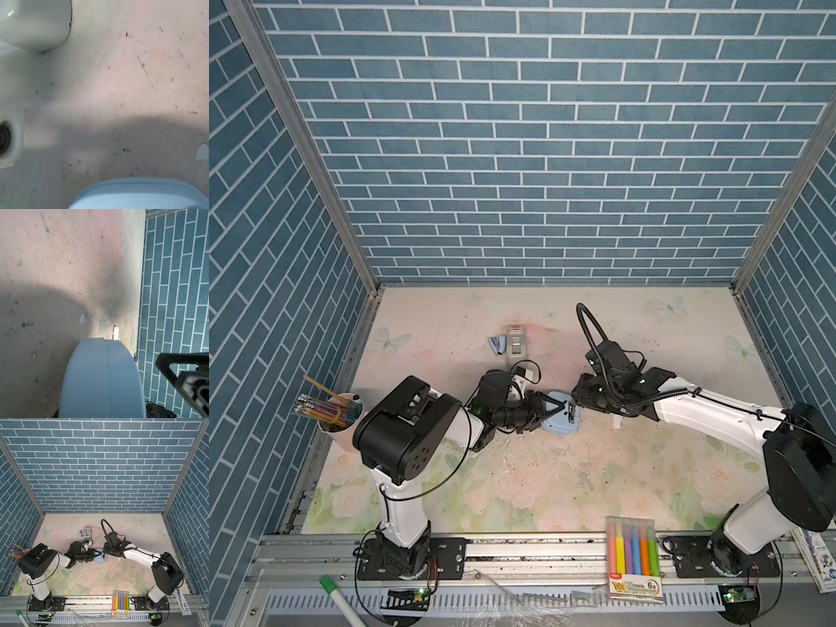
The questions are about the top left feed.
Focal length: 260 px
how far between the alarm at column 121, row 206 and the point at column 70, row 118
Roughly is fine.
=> 118mm
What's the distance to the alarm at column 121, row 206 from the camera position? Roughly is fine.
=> 131mm
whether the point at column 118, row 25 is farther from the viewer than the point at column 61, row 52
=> nope
